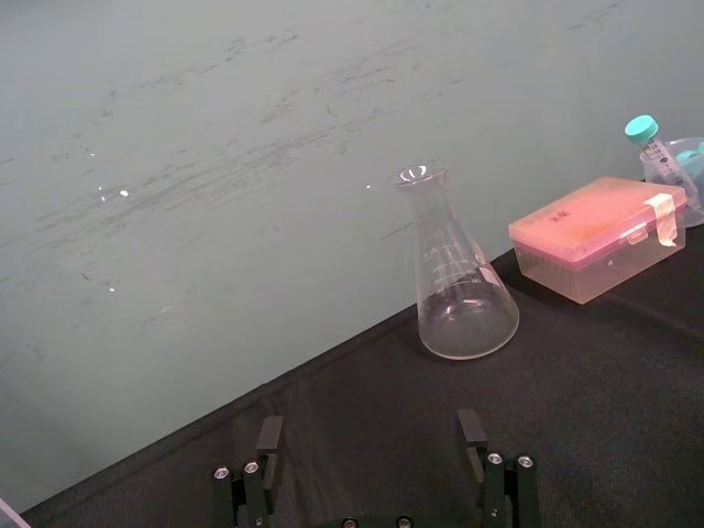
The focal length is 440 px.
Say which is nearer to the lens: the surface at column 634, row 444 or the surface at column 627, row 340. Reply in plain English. The nearer one is the surface at column 634, row 444.
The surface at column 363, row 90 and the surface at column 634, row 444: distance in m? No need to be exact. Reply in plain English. 0.51 meters
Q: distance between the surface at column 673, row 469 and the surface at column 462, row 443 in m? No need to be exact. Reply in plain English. My estimate is 0.12 meters.
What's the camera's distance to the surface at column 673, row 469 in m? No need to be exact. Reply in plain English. 0.20 meters from the camera.
